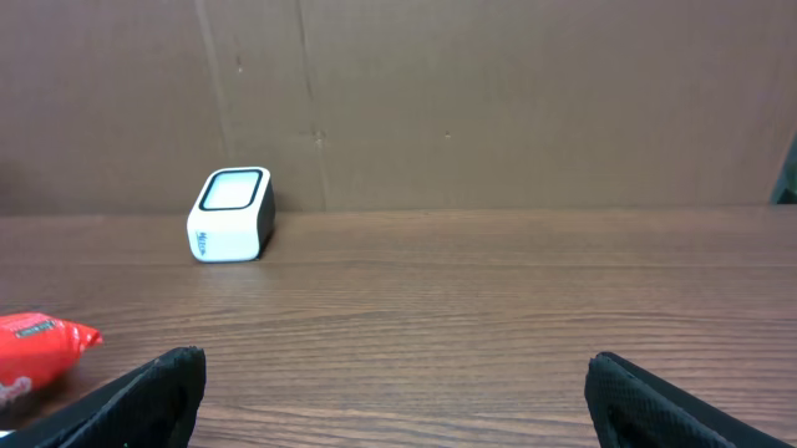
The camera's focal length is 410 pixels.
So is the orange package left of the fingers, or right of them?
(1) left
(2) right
(1) left

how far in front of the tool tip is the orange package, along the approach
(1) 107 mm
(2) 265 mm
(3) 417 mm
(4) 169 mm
(4) 169 mm

